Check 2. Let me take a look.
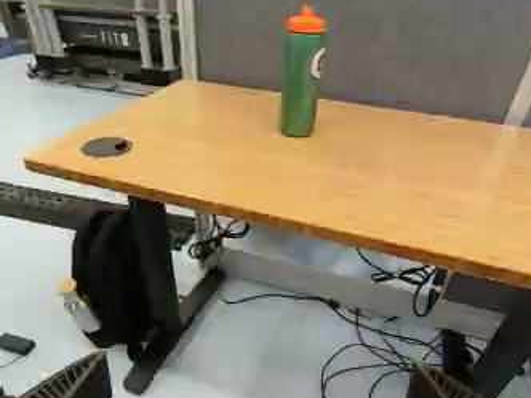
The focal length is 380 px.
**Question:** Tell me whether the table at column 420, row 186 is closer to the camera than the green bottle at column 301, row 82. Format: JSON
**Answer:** {"answer": true}

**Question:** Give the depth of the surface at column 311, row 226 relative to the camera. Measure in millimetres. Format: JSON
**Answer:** {"answer_mm": 556}

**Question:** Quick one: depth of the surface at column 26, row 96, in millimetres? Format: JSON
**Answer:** {"answer_mm": 3277}

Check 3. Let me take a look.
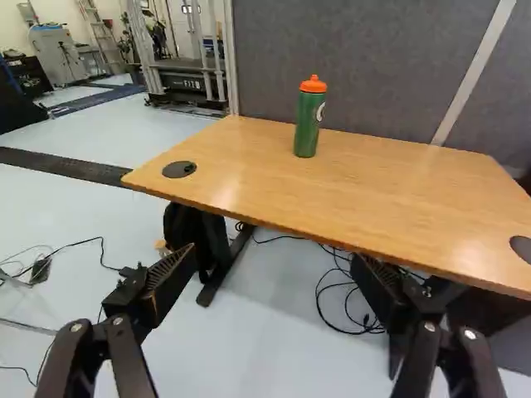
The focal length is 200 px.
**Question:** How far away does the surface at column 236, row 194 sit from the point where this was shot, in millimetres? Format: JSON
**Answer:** {"answer_mm": 484}

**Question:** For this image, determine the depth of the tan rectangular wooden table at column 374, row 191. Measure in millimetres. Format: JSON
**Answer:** {"answer_mm": 507}

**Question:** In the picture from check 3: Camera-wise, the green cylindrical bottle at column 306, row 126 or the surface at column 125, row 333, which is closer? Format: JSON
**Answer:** {"answer": "surface at column 125, row 333"}

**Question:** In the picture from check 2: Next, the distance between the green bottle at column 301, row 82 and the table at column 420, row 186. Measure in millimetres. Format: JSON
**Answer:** {"answer_mm": 297}

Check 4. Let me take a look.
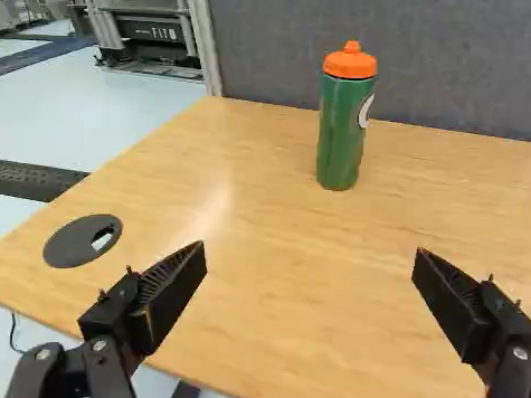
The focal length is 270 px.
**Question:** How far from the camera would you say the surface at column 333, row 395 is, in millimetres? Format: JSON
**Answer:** {"answer_mm": 239}

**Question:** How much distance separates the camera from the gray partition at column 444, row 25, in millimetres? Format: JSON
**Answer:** {"answer_mm": 470}

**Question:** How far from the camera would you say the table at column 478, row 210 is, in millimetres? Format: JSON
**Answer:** {"answer_mm": 378}

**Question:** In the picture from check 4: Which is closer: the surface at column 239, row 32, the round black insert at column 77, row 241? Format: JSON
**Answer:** {"answer": "round black insert at column 77, row 241"}

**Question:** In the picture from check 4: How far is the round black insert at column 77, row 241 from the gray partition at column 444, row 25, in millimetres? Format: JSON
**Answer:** {"answer_mm": 730}

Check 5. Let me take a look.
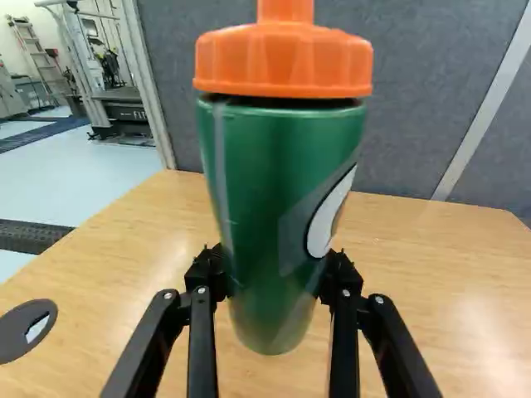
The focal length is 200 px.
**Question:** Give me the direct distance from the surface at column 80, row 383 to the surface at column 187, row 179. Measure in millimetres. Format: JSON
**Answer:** {"answer_mm": 498}

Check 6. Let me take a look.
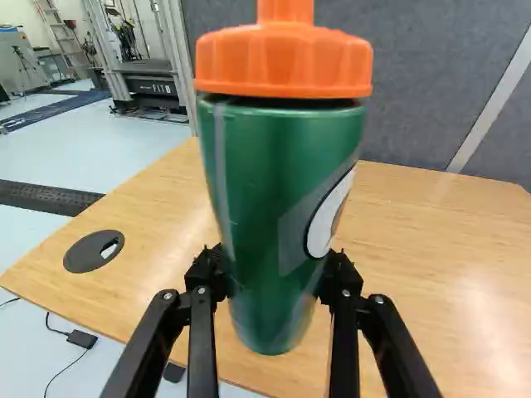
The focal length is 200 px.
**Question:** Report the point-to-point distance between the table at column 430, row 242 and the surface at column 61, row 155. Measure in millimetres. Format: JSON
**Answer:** {"answer_mm": 2969}

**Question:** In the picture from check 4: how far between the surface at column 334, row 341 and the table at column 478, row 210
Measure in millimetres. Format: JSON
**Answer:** {"answer_mm": 316}

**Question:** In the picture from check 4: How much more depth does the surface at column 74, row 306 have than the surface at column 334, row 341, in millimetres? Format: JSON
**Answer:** {"answer_mm": 61}

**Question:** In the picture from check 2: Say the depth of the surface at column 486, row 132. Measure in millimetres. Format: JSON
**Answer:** {"answer_mm": 918}

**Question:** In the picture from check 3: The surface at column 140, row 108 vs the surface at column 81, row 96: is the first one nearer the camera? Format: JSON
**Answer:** {"answer": true}

